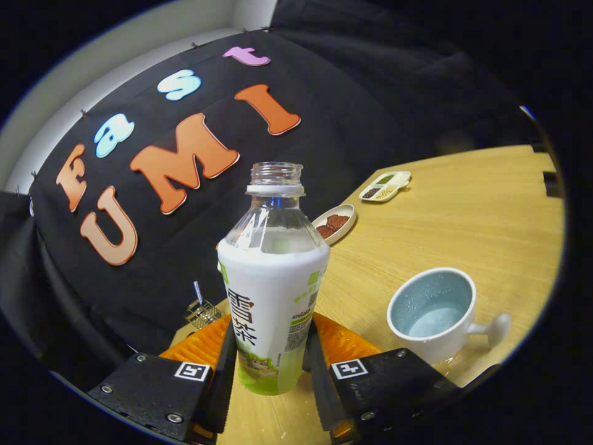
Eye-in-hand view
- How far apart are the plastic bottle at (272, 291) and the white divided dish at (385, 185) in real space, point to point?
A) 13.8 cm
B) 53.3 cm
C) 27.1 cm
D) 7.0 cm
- B) 53.3 cm
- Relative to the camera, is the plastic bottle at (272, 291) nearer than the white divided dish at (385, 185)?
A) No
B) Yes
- B) Yes
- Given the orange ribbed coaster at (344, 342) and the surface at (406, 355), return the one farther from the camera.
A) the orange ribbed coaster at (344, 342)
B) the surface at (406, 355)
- A) the orange ribbed coaster at (344, 342)
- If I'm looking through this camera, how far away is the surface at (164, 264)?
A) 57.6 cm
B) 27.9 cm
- A) 57.6 cm
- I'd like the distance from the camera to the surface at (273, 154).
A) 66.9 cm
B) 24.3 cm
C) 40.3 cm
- A) 66.9 cm
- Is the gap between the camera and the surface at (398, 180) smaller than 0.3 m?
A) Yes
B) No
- B) No
